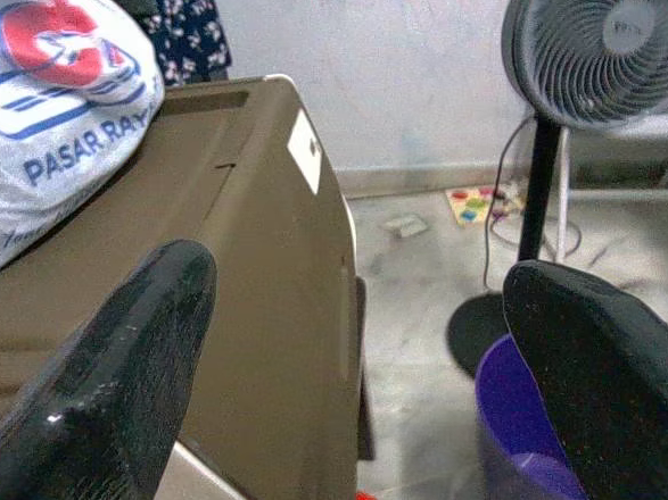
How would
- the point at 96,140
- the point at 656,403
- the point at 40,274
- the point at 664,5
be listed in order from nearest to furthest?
the point at 656,403
the point at 40,274
the point at 96,140
the point at 664,5

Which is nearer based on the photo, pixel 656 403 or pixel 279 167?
pixel 656 403

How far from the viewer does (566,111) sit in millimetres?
616

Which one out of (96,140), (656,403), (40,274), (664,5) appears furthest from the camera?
(664,5)

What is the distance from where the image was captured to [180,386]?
82mm

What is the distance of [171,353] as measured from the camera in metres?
0.076

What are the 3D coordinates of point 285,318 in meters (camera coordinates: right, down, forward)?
(-0.029, 0.040, 0.270)

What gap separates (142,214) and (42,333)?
10.0 centimetres

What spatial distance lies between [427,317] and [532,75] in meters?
0.662

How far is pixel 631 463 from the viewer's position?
6.4 centimetres

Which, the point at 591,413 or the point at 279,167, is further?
the point at 279,167

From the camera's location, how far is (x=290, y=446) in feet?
0.766

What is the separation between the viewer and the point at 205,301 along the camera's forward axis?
0.095 metres

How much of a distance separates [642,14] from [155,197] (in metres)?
0.603

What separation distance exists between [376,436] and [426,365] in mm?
199

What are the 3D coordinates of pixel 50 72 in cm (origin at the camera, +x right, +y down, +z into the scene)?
(-16.6, -10.4, 26.8)

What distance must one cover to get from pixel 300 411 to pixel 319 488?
42 mm

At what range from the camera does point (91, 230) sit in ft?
0.923

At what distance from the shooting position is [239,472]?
185mm

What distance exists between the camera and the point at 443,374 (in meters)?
0.997

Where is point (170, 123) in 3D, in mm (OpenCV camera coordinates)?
(-147, -113, 411)

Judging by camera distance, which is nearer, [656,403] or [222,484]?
[656,403]

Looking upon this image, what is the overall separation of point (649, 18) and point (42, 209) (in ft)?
2.205
